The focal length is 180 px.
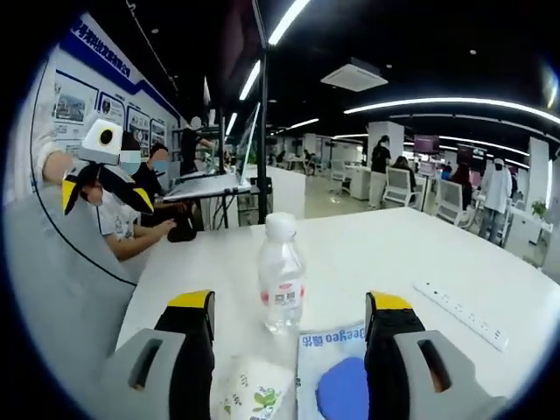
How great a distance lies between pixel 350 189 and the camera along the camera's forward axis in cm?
438.6

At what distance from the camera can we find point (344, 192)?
470.6 cm

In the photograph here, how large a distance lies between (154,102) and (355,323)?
4.222 m

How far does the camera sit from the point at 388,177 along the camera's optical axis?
8.563 feet

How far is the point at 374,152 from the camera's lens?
10.450 ft

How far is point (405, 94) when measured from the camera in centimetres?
295.5

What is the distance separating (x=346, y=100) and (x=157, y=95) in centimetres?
460.3

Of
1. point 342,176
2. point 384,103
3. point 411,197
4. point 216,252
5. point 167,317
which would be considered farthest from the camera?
point 342,176

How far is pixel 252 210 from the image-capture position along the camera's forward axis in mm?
2816

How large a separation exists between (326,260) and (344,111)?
5.534 meters

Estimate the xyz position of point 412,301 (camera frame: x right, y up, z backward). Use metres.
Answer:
(0.241, -0.172, -0.268)

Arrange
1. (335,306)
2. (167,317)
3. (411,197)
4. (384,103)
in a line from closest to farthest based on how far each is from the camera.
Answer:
(167,317)
(335,306)
(411,197)
(384,103)

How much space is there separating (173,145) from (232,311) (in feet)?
16.525

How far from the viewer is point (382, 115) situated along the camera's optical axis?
15.020 ft

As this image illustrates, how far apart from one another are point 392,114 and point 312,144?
108.71 inches

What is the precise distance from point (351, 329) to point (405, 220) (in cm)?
67.9

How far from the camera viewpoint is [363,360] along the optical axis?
16.5cm

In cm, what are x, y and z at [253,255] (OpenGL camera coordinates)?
(-8.7, -10.8, -44.7)

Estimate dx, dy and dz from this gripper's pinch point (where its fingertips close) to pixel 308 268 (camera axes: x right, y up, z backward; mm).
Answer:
(35, -70, -275)

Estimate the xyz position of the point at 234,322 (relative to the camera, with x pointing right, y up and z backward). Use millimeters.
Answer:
(-84, -173, -246)

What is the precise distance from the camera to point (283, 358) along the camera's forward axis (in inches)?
7.42

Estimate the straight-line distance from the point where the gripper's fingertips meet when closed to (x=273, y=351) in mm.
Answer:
155

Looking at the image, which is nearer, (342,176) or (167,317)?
(167,317)

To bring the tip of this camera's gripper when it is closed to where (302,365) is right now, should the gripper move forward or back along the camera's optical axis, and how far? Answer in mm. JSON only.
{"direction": "forward", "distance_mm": 41}

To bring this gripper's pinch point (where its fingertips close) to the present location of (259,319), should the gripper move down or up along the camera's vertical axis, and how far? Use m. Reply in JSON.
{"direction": "down", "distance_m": 0.115}

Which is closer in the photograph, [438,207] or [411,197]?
[438,207]
